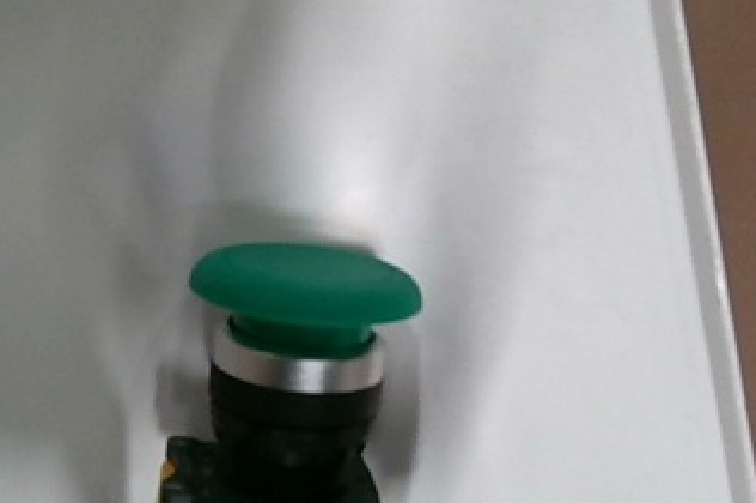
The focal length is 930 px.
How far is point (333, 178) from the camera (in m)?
0.175
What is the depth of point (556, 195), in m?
0.182
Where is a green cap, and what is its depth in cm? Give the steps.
Pixel: (312, 300)
Edge pixels: (196, 294), (418, 307)
Span in the image = sqrt((418 - 196)^2 + (307 - 294)^2) = 222 px
Real span: about 3.9 cm
Distance from the camera = focal length * real span / span in the image = 930 * 3.9 / 222 = 16.3 cm
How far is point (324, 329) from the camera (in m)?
0.158
